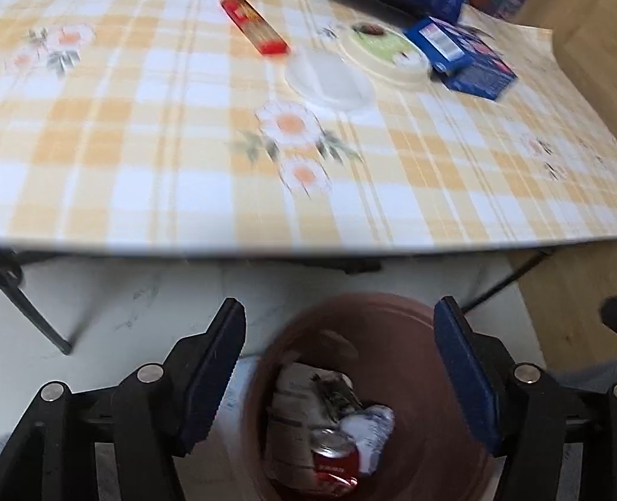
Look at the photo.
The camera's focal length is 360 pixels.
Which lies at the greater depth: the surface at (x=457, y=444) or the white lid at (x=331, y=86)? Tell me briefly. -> The surface at (x=457, y=444) is more distant.
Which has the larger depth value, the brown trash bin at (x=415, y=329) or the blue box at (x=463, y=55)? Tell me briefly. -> the brown trash bin
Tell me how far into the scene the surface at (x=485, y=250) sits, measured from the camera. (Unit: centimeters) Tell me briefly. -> The depth is 21.0 centimetres.
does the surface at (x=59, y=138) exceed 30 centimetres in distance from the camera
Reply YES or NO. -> NO.
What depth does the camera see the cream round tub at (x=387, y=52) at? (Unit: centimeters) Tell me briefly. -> 25.3 centimetres.
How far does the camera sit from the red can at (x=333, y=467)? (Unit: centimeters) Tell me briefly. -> Roughly 39.0 centimetres.
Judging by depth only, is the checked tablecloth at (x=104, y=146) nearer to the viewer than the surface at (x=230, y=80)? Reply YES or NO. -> YES.
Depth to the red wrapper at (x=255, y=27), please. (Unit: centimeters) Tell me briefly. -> Approximately 23.3 centimetres.
